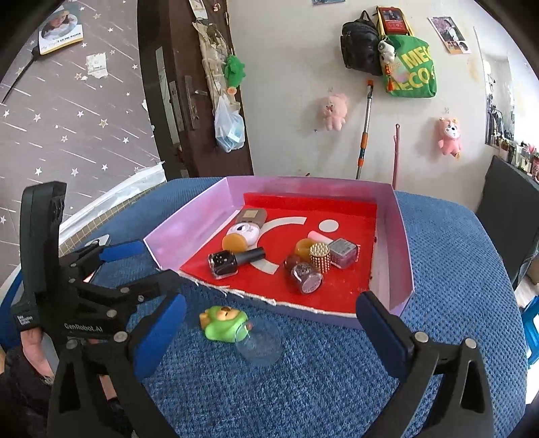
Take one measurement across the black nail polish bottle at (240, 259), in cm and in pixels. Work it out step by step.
Actual size ≈ 7.7 cm
Endpoints: (210, 268), (264, 252)
Size in the image = √((264 - 210)² + (268 - 252)²) = 56 px
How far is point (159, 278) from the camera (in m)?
0.140
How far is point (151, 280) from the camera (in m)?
0.134
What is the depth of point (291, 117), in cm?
123.9
